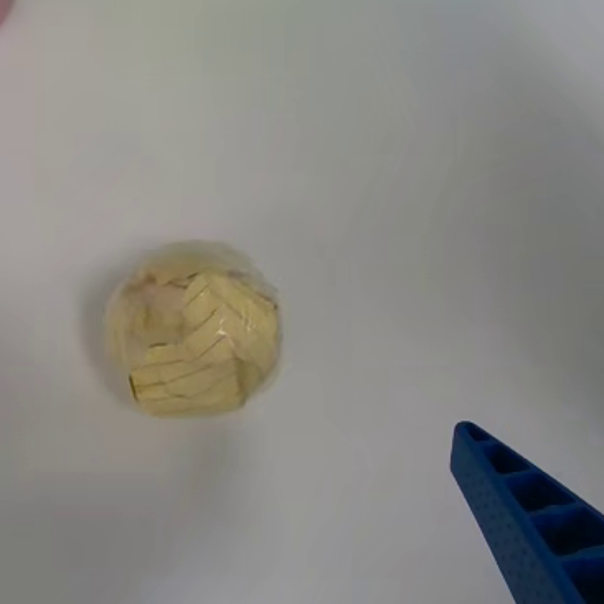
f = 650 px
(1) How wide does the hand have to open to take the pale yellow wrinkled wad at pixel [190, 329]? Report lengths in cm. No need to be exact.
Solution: 6 cm
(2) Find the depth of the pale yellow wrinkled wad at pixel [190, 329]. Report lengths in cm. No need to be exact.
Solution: 21 cm
